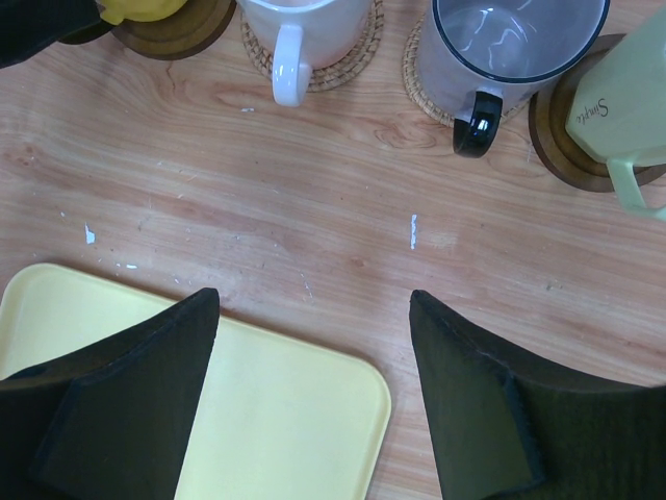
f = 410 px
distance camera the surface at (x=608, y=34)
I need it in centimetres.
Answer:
About 29.2 centimetres
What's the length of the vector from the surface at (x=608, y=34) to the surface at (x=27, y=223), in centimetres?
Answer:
About 46.6 centimetres
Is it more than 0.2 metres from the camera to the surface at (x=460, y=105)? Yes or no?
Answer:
Yes
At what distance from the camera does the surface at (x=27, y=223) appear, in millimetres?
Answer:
About 320 millimetres
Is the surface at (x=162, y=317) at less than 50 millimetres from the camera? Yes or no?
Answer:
No
